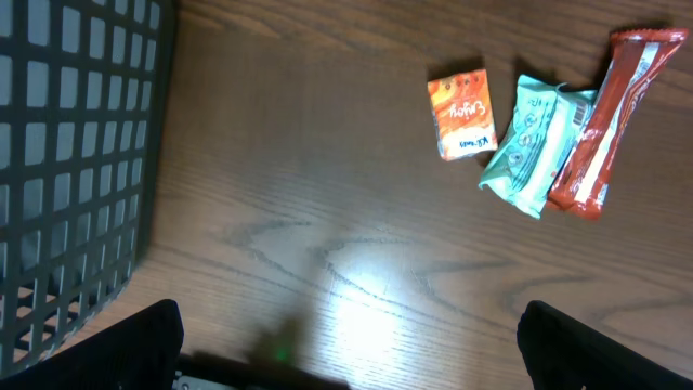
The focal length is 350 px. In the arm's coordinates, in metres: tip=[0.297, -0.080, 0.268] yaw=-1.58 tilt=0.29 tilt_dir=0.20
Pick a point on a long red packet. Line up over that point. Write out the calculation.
Long red packet: pixel (643, 48)
Where the gripper would land: (365, 181)
Error right in the image ≈ 0.238 m
Error up in the image ≈ 0.125 m
Image right, in the arm's axes = (cos(yaw), sin(yaw)) = (cos(-1.58), sin(-1.58)) = (-0.009, -1.000)
Image up, in the arm's axes = (-sin(yaw), cos(yaw)) = (1.000, -0.009)
Move = error right × image right + error up × image up = 0.238 × (-0.009, -1.000) + 0.125 × (1.000, -0.009) = (0.123, -0.239) m
Goal = tip + move = (0.297, -0.080) + (0.123, -0.239) = (0.420, -0.319) m
Length of the move = √(0.123² + (-0.239)²) = 0.269 m
Lined up already (within 0.02 m)? 0.269 ≥ 0.02, so no
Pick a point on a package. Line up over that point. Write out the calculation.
Package: pixel (460, 98)
Where the gripper would land: (365, 181)
Error right in the image ≈ 0.084 m
Error up in the image ≈ 0.082 m
Image right, in the arm's axes = (cos(yaw), sin(yaw)) = (cos(-1.58), sin(-1.58)) = (-0.009, -1.000)
Image up, in the arm's axes = (-sin(yaw), cos(yaw)) = (1.000, -0.009)
Move = error right × image right + error up × image up = 0.084 × (-0.009, -1.000) + 0.082 × (1.000, -0.009) = (0.081, -0.085) m
Goal = tip + move = (0.297, -0.080) + (0.081, -0.085) = (0.378, -0.165) m
Length of the move = √(0.081² + (-0.085)²) = 0.117 m
Lined up already (within 0.02 m)? 0.117 ≥ 0.02, so no
